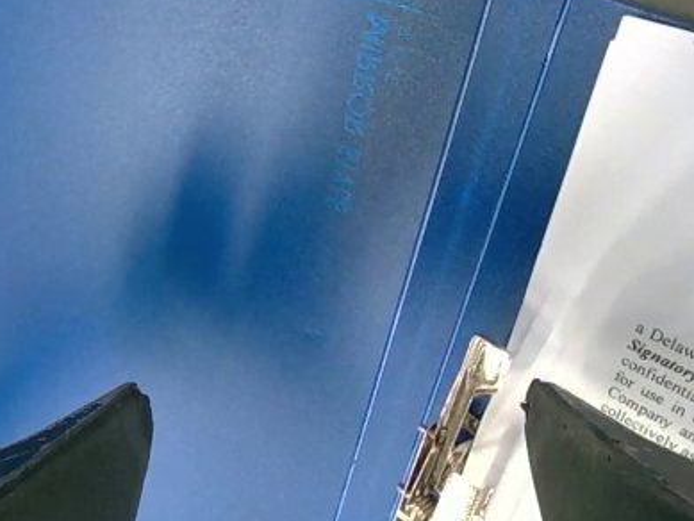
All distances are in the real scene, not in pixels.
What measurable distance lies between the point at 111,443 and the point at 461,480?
102 millimetres

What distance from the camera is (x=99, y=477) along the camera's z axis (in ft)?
0.377

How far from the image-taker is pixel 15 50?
0.955ft

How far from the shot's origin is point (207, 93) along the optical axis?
22.8 centimetres

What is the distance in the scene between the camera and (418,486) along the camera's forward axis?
201 mm

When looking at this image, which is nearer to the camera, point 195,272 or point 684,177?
point 684,177

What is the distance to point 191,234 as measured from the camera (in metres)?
0.251

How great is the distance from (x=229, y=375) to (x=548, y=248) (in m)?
0.141

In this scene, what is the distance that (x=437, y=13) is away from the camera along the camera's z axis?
0.164 m

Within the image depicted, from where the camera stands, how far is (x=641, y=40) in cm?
13.4

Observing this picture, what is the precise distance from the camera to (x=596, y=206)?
14.7 centimetres

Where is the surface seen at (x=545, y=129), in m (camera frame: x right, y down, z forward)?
(0.043, -0.028, 0.153)

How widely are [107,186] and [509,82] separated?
7.00 inches

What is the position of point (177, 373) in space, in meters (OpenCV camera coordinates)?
(-0.068, 0.046, 0.279)

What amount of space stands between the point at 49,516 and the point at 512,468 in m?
0.117

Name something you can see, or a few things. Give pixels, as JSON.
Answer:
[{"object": "rings", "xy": [436, 486]}]

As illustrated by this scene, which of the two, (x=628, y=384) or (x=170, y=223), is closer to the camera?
(x=628, y=384)

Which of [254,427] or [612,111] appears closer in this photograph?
[612,111]
